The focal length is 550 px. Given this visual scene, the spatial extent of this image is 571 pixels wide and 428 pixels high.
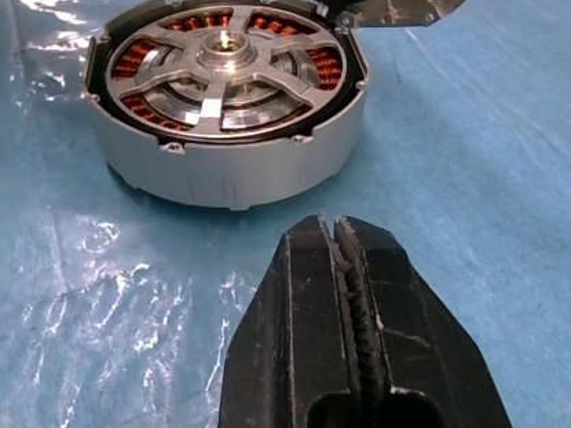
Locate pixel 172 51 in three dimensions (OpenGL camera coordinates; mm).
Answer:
(-37, 53, -175)

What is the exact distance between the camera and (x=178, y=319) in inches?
5.96

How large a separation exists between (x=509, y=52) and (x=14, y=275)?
0.22 metres

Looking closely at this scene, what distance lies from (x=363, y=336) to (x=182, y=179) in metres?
0.10

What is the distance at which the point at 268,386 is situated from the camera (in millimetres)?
63

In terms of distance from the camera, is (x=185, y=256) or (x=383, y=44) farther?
(x=383, y=44)

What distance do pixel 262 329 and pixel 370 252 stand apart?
2.0 centimetres

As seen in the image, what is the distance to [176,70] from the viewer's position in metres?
0.17

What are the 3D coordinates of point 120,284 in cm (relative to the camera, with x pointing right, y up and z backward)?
(-4.8, -2.0, -15.8)

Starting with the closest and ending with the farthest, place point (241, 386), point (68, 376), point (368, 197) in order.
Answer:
point (241, 386), point (68, 376), point (368, 197)

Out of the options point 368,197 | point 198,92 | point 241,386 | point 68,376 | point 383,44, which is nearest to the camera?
point 241,386

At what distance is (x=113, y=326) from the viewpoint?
0.15 m

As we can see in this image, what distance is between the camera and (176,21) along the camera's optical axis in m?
0.18

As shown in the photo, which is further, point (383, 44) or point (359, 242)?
point (383, 44)

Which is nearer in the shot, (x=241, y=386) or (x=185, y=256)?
(x=241, y=386)

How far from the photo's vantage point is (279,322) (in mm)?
70

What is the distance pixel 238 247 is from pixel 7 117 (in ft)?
0.35

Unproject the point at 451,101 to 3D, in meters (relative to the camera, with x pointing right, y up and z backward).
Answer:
(0.067, 0.045, -0.219)

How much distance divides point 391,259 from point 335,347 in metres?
0.02

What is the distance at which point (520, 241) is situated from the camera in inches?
6.86

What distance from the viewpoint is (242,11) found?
186 millimetres

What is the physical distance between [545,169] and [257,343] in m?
0.16

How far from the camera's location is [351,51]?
180 mm
